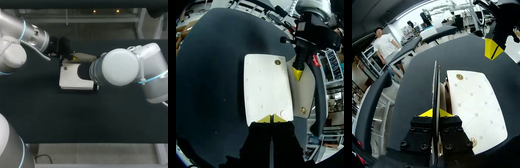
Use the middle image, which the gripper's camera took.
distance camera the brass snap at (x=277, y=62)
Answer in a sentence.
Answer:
The estimated depth of the brass snap at (x=277, y=62) from the camera is 0.217m.
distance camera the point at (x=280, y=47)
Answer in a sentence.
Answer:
The estimated depth of the point at (x=280, y=47) from the camera is 0.404m.
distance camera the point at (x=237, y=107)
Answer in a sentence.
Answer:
The estimated depth of the point at (x=237, y=107) from the camera is 0.202m.
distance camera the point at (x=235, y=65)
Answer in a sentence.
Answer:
The estimated depth of the point at (x=235, y=65) from the camera is 0.229m.
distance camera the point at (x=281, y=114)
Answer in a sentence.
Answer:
The estimated depth of the point at (x=281, y=114) from the camera is 0.177m.
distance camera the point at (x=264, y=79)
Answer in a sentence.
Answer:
The estimated depth of the point at (x=264, y=79) from the camera is 0.196m.
